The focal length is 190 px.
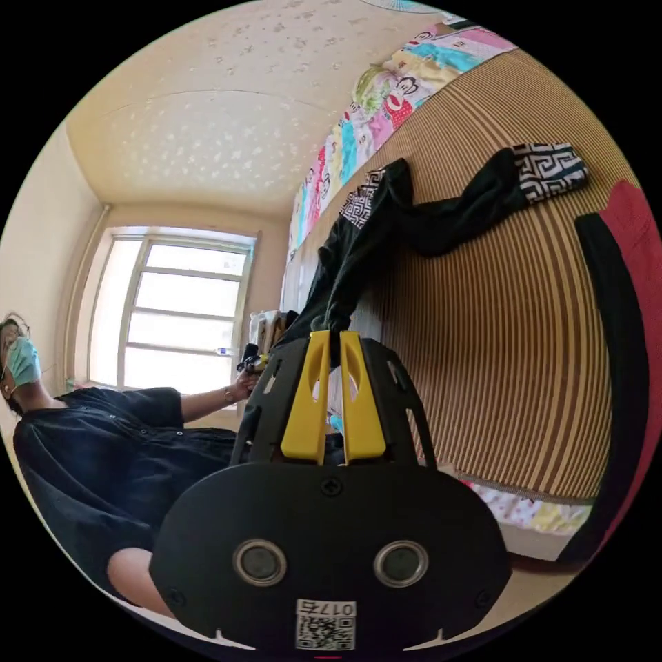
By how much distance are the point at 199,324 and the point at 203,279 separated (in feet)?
1.838

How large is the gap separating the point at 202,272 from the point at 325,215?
1.948 meters

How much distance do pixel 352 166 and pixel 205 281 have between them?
2.164 metres

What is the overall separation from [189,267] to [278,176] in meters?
1.516

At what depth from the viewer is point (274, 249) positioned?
2.071 meters

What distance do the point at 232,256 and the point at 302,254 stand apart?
5.129 feet

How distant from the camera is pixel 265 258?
6.689ft

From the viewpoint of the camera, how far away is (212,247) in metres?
2.010

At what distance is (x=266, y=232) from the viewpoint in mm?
2043

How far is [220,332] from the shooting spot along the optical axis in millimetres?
2134

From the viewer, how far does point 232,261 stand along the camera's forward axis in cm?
218.2

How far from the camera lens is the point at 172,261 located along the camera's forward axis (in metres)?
1.816

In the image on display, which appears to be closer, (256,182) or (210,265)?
(256,182)

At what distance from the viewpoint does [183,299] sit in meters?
1.922

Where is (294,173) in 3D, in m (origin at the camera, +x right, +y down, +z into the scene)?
(-0.339, -1.546, 1.387)

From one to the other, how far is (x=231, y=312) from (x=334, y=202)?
1.903 m

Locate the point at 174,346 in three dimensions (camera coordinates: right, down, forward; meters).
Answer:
(-1.872, 0.075, 1.858)

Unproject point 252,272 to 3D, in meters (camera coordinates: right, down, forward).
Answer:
(-0.878, -0.754, 1.962)

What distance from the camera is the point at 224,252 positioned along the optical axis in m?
2.118
